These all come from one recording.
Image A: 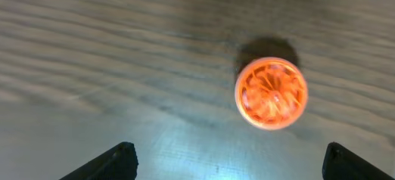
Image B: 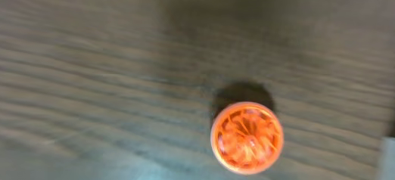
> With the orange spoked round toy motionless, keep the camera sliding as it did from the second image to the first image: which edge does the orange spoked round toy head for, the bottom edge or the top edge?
The top edge
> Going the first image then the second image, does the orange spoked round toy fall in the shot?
Yes
